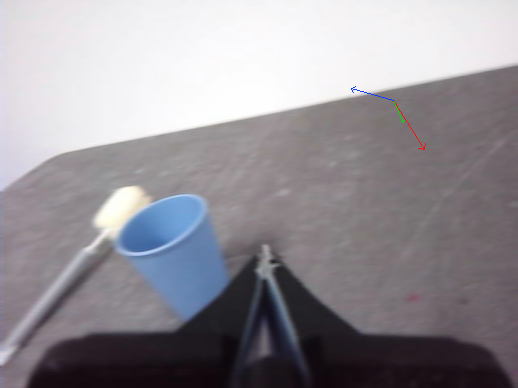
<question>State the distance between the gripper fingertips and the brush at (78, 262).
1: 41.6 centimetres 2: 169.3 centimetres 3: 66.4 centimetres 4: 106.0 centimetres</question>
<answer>1</answer>
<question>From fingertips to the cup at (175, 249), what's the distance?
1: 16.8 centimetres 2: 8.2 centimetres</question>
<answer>1</answer>
